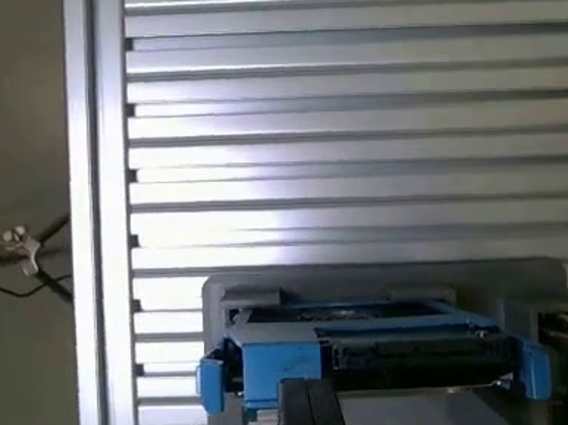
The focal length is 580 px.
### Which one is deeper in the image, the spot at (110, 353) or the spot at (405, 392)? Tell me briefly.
The spot at (110, 353), by depth.

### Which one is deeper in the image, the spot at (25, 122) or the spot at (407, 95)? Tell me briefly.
The spot at (25, 122), by depth.

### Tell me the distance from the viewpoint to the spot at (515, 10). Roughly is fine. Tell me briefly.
Close to 35 centimeters.

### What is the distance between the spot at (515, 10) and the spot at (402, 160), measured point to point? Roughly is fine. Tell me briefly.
Best guess: 11 centimeters.

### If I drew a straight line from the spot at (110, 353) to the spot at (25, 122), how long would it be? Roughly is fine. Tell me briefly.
About 106 centimeters.

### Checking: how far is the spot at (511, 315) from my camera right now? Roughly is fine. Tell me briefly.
34 centimeters from the camera.

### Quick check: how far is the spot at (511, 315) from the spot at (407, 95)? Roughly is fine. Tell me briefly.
About 14 centimeters.

